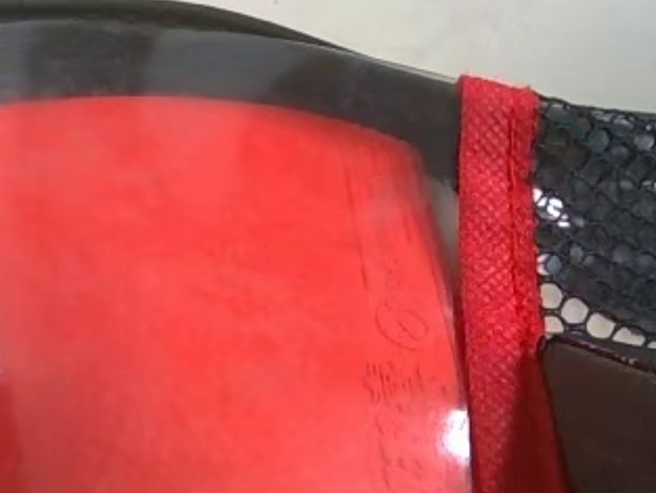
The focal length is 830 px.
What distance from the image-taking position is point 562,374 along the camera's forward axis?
0.102 meters

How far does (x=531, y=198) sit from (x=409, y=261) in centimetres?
1.9

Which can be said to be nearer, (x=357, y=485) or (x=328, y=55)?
(x=357, y=485)

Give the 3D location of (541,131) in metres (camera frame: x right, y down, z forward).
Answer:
(0.030, -0.016, 0.125)

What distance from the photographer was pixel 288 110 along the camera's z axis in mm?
135

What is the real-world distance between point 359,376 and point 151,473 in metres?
0.029

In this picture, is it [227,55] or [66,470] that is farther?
[227,55]

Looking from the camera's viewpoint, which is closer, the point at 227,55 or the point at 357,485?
the point at 357,485

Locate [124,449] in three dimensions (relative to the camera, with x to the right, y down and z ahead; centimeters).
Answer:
(-2.5, 2.6, 10.1)

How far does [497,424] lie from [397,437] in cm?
1.2

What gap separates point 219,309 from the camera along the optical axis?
11.4cm

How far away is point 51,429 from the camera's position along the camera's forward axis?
102mm

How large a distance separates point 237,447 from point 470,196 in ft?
0.158

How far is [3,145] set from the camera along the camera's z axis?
0.423 ft

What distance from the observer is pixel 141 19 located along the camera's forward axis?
5.56 inches

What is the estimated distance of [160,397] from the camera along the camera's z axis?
10.6 cm

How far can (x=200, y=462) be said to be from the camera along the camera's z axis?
0.331ft

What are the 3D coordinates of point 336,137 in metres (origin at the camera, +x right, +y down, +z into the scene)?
(0.001, -0.017, 0.132)

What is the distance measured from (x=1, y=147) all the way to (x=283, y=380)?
6.1 cm

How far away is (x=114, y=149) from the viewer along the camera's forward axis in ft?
0.427

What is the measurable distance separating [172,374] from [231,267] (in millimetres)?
19
